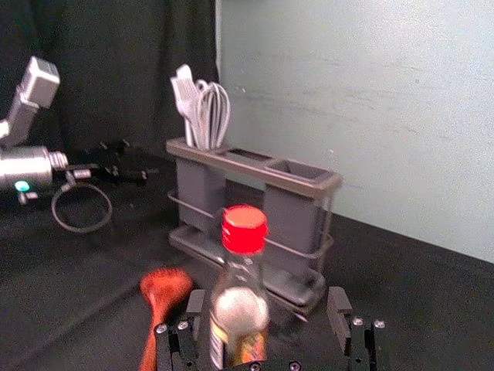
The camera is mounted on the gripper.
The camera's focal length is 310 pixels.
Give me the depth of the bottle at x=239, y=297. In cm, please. Looks like 21.8 centimeters.
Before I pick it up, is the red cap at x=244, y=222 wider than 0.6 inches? Yep
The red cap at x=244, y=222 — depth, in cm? The depth is 20.2 centimeters.
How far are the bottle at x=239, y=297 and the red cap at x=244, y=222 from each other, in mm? It's about 59 millimeters.
